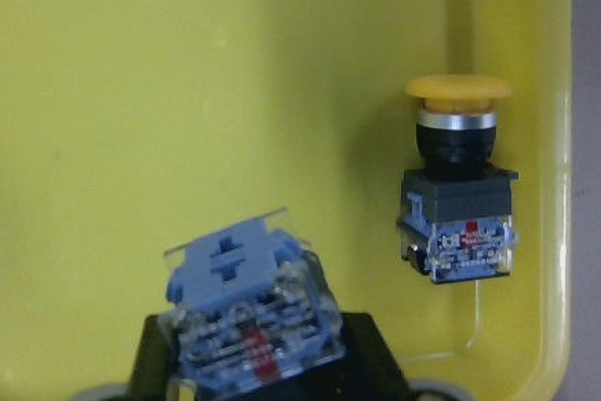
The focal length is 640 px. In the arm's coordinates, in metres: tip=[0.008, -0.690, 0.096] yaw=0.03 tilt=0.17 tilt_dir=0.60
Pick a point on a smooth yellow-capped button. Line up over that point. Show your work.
Smooth yellow-capped button: at (450, 94)
Spot straight below the gripper: (256, 352)
Gap right in the image ~ 0.089 m
Gap up in the image ~ 0.065 m
Image right, in the arm's axes = (cos(yaw), sin(yaw)) = (cos(0.03), sin(0.03)) = (1.000, 0.030)
Image up, in the arm's axes = (-sin(yaw), cos(yaw)) = (-0.030, 1.000)
Move = gap right * image right + gap up * image up = 0.089 * (1.000, 0.030) + 0.065 * (-0.030, 1.000) = (0.087, 0.068) m
Goal = tip + move = (0.008, -0.690) + (0.087, 0.068) = (0.095, -0.622) m
Distance to move = sqrt(0.087**2 + 0.068**2) = 0.110 m
Already lined up (within 0.02 m)? 0.110 >= 0.02, so no
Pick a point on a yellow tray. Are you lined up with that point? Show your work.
Yellow tray: at (149, 11)
Spot straight below the gripper: (256, 352)
Gap right in the image ~ -0.020 m
Gap up in the image ~ 0.100 m
Image right, in the arm's axes = (cos(yaw), sin(yaw)) = (cos(0.03), sin(0.03)) = (1.000, 0.030)
Image up, in the arm's axes = (-sin(yaw), cos(yaw)) = (-0.030, 1.000)
Move = gap right * image right + gap up * image up = -0.020 * (1.000, 0.030) + 0.100 * (-0.030, 1.000) = (-0.023, 0.099) m
Goal = tip + move = (0.008, -0.690) + (-0.023, 0.099) = (-0.015, -0.591) m
Distance to move = sqrt((-0.023)**2 + 0.099**2) = 0.102 m
Lined up (within 0.02 m)? 0.102 >= 0.02, so no
